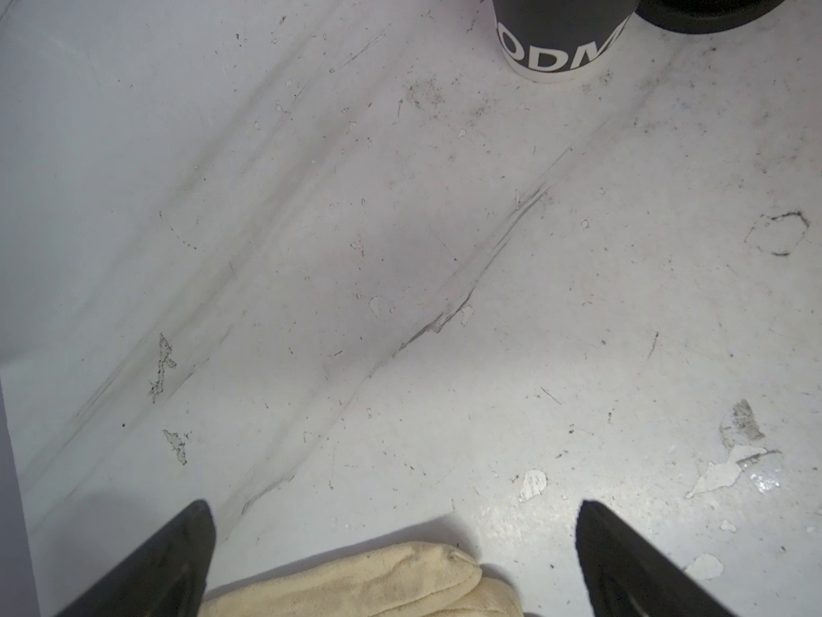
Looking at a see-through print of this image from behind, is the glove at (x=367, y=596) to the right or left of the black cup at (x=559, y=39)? Right
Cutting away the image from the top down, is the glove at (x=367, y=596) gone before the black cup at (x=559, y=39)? No
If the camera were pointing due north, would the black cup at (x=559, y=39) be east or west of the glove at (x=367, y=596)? East
